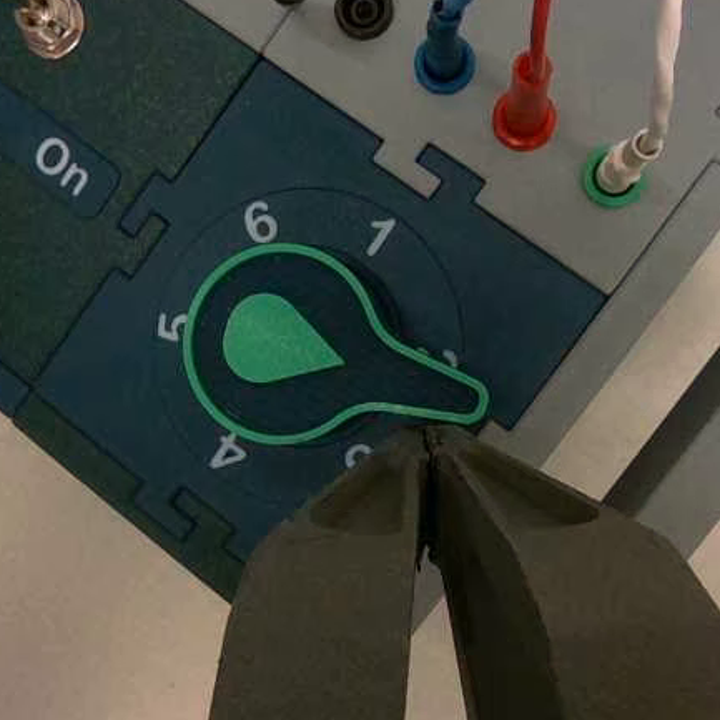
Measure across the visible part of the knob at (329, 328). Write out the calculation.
True size ≈ 3.7 cm
Edge pixels: (321, 250), (341, 425)
Apparent size = √((341 - 321)² + (425 - 250)²) = 176 px
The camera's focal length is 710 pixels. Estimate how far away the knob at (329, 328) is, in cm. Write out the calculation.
Depth = focal length · true size / apparent size = 710 · 3.7 / 176 = 14.9 cm
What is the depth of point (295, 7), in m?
0.17
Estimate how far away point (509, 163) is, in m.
0.16
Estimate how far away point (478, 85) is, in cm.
15.9
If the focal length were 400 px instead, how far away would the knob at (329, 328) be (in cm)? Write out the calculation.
Depth = focal length · true size / apparent size = 400 · 3.7 / 176 = 8.4 cm
